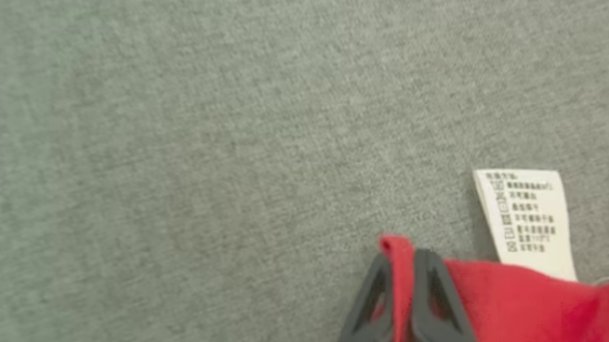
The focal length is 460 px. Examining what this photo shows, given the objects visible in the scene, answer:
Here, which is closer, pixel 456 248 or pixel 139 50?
pixel 456 248

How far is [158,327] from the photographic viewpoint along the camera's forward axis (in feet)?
0.317

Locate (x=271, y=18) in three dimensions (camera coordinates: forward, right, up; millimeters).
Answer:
(123, -8, 39)

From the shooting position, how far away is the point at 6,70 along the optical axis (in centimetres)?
12.0

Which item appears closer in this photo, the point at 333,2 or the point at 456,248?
the point at 456,248

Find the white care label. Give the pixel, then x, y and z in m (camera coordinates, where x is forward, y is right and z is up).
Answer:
(526,219), at (0.102, 0.053, -0.011)

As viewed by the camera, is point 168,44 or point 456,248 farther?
point 168,44

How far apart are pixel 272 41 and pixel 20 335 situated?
0.084m

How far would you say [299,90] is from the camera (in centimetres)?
11.5

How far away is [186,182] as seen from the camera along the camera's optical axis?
4.23 inches

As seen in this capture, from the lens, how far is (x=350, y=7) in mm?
124

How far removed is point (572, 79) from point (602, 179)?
0.096 ft

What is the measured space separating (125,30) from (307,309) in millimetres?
81

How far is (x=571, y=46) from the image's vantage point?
0.119 m

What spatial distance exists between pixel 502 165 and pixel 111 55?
0.098 metres

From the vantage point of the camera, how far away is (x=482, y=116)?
0.366 feet

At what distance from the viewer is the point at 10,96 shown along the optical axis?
11.7cm

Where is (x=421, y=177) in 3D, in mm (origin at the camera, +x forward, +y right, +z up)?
(106, 27, -1)
